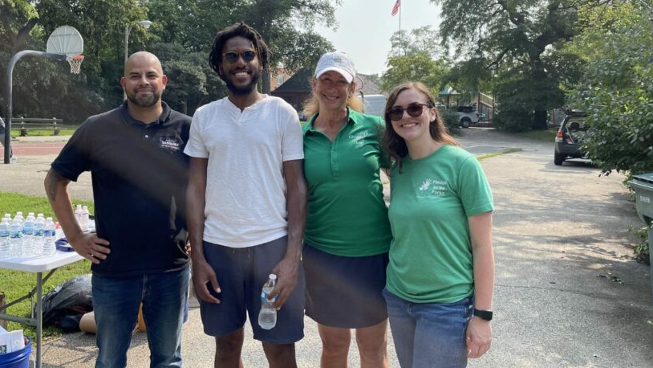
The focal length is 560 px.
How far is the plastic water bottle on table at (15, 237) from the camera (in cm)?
363.1
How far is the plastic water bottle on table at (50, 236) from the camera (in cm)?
364.5
